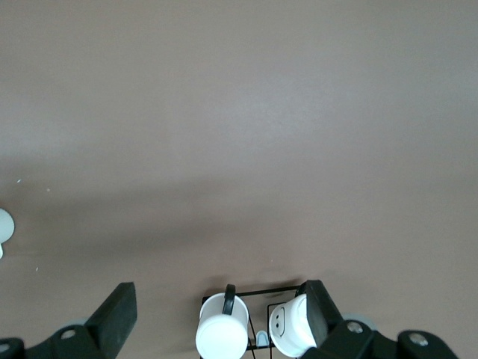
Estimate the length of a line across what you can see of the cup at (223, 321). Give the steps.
True size ≈ 8.5 cm
Endpoints: (199, 321), (247, 321)
Size in pixels = 247 - 199 = 48 px
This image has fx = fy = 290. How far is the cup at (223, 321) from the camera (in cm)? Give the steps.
Distance from the camera = focal length · true size / size in pixels = 290 · 8.5 / 48 = 51.4 cm
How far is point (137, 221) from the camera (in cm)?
60.0
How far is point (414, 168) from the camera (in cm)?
60.2
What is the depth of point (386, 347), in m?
0.099
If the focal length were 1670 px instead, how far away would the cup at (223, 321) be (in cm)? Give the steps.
Distance from the camera = focal length · true size / size in pixels = 1670 · 8.5 / 48 = 295.7 cm
